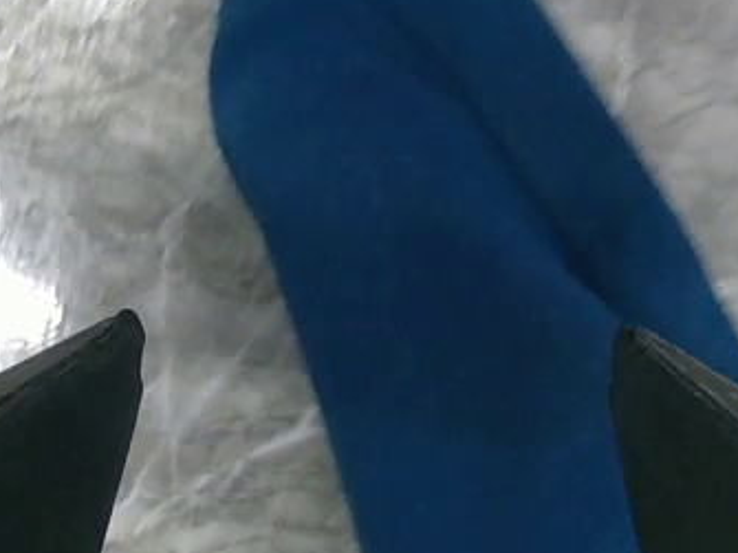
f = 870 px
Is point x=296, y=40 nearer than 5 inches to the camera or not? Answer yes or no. No
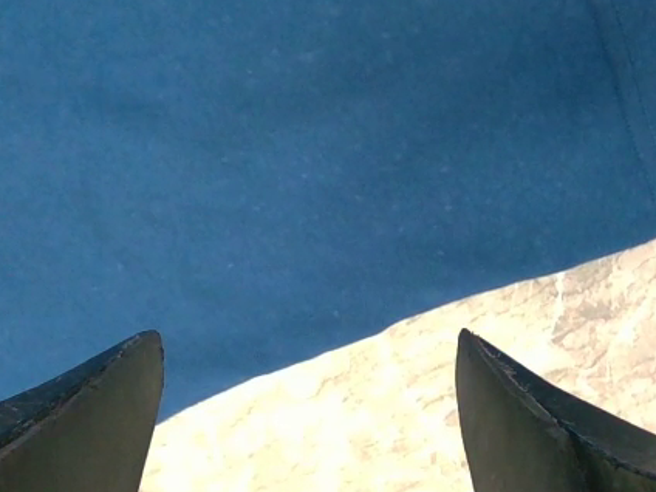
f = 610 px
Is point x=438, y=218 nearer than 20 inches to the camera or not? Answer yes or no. Yes
